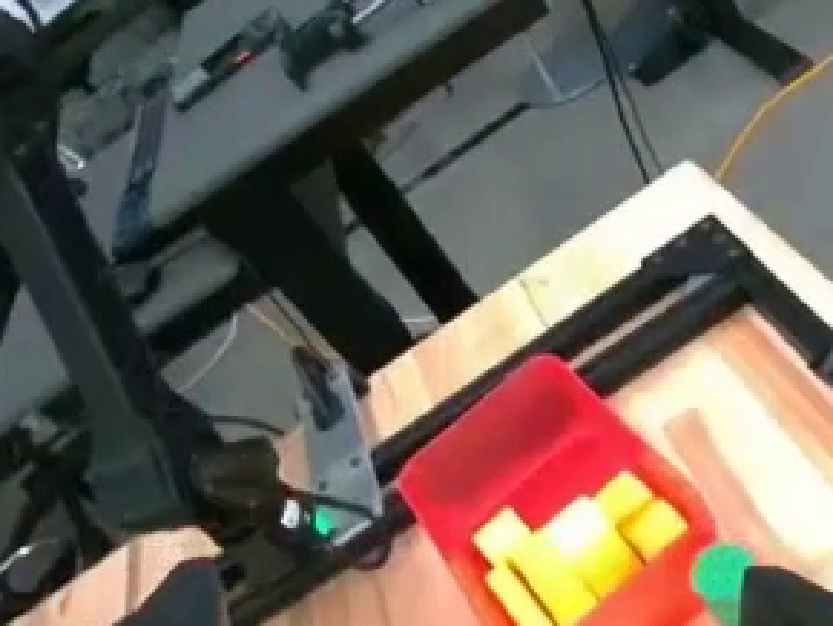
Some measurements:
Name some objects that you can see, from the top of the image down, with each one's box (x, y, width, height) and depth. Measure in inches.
black clamp: [290, 345, 52, 86], 30.0 in
yellow block: [595, 471, 57, 54], 21.2 in
yellow block: [540, 497, 101, 100], 19.1 in
yellow block: [620, 500, 69, 60], 20.2 in
yellow block: [474, 508, 57, 58], 22.2 in

